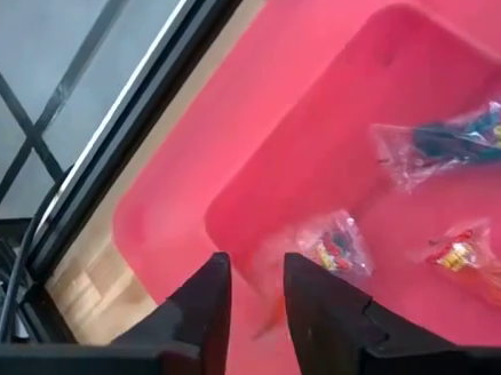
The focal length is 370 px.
[request] how much do we translate the arm in the plane perpendicular to the gripper's axis to target the pink tray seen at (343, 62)
[reply] Right by 5.2cm and up by 5.9cm.
[request] What's the camera depth reading for the pink tray?
[reply] Approx. 19.4cm.
